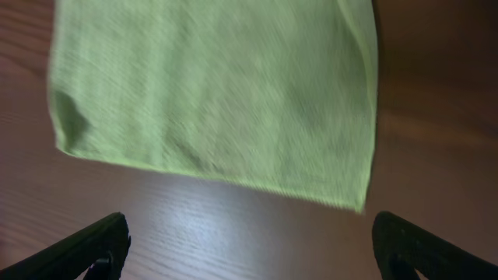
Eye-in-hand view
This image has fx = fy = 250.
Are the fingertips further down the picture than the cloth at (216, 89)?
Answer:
yep
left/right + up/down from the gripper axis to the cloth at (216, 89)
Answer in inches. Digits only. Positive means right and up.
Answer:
-1.0, 0.8
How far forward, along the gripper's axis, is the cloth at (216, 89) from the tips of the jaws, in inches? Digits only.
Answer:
5.5
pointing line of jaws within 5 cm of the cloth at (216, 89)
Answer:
yep
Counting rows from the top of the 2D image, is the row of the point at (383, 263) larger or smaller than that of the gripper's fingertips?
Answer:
larger
